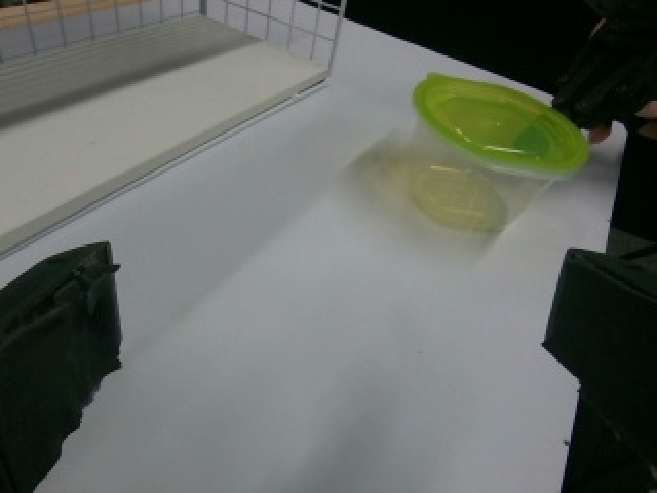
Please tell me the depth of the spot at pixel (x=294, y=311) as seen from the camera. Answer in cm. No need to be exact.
21 cm
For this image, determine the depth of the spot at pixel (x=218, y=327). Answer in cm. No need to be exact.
20 cm
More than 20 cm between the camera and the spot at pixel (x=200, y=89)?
Yes
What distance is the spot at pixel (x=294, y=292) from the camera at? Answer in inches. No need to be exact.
9 in
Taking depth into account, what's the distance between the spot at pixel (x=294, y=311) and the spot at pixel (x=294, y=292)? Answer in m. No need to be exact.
0.01 m
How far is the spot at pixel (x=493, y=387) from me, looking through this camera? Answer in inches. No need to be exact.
8 in
